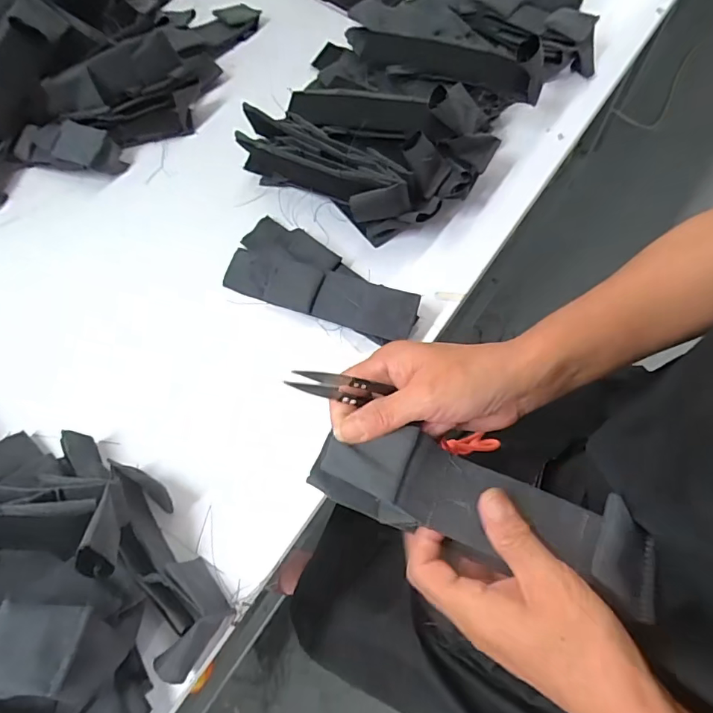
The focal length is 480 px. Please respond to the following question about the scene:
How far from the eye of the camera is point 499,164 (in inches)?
21.44

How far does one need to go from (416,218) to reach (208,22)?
1.548 ft

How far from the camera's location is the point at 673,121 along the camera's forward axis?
5.343 feet

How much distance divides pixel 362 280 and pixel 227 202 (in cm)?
21.8

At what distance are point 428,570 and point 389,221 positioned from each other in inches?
13.40

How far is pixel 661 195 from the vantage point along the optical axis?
180.4 cm

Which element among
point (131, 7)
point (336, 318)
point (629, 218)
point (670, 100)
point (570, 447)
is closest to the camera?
point (570, 447)

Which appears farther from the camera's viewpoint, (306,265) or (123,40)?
(123,40)

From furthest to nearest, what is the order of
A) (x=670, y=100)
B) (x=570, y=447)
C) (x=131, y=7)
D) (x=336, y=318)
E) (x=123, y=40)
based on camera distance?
(x=670, y=100), (x=131, y=7), (x=123, y=40), (x=336, y=318), (x=570, y=447)

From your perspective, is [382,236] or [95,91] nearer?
[382,236]

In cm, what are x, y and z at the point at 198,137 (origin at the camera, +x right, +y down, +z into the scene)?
(-19.5, -27.1, 59.8)

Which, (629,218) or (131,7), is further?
(629,218)

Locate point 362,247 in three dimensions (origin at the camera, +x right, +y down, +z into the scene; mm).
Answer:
(7, -113, 498)

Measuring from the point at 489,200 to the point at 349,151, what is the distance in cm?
16.4

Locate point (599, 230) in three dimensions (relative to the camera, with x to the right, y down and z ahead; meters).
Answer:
(0.941, -0.486, 1.853)

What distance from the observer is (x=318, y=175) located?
1.571ft

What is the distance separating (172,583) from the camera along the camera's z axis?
1.096 feet

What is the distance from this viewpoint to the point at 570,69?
0.582 m

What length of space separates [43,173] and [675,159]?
6.454 feet

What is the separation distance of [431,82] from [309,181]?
0.578 ft

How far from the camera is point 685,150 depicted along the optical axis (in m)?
1.705

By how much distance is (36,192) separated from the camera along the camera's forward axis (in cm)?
57.3

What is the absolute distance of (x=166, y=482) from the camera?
40.6 cm
